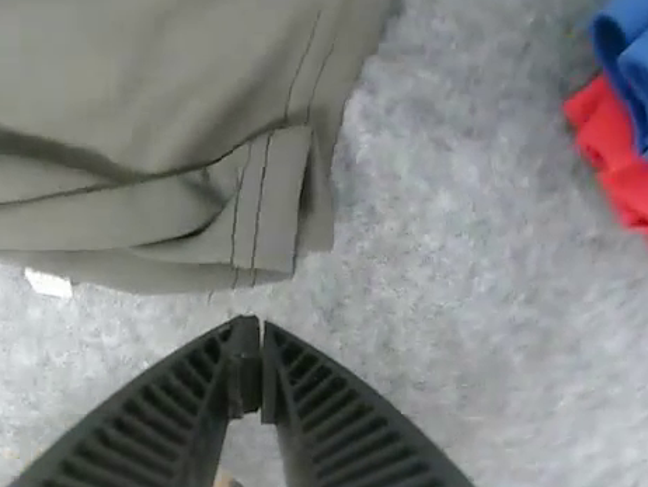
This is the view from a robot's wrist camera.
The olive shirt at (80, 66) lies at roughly 19.6 cm from the camera.
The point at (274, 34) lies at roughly 19.6 cm from the camera.
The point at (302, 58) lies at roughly 19.8 cm from the camera.
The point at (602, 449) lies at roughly 23.7 cm from the camera.
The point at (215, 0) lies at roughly 19.2 cm from the camera.
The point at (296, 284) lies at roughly 22.0 cm from the camera.
